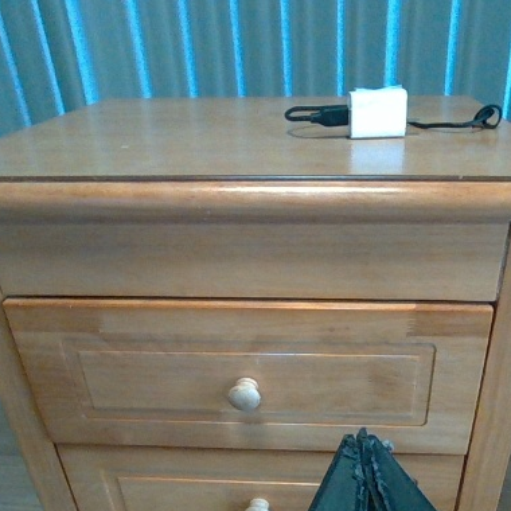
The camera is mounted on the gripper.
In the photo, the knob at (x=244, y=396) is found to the left of the gripper.
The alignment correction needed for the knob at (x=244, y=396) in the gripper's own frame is 5.5 centimetres to the left and 18.4 centimetres down.
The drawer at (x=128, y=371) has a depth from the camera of 43.6 centimetres.
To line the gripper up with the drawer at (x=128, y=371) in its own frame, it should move 15.2 centimetres to the left and 18.0 centimetres down.
